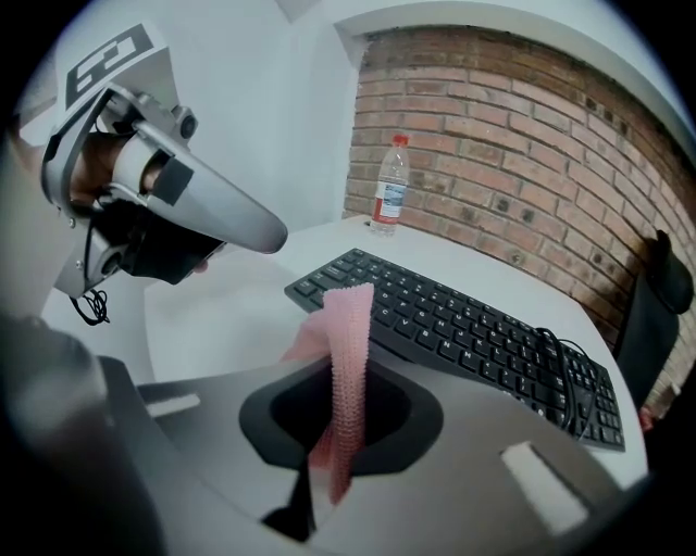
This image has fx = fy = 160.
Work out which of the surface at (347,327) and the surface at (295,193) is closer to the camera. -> the surface at (347,327)
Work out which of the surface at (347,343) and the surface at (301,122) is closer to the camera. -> the surface at (347,343)
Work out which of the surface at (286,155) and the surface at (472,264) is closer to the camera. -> the surface at (472,264)
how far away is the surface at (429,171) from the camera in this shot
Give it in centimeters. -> 40.9 centimetres
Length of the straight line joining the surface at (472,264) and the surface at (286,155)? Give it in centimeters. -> 55.3 centimetres
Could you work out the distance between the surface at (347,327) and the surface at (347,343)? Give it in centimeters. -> 0.9 centimetres
